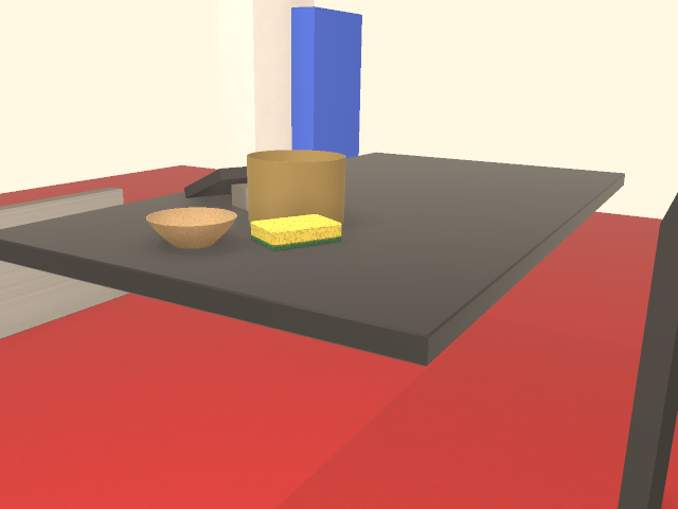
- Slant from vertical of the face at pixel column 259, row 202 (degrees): 1°
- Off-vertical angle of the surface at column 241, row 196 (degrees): 0°
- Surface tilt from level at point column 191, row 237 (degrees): 49°
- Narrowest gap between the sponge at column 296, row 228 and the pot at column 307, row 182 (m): 0.006 metres
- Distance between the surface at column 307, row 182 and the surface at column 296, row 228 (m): 0.102 metres
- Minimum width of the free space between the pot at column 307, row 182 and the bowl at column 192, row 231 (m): 0.064 metres
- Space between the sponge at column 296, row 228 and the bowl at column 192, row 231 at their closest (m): 0.022 metres
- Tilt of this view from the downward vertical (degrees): 75°
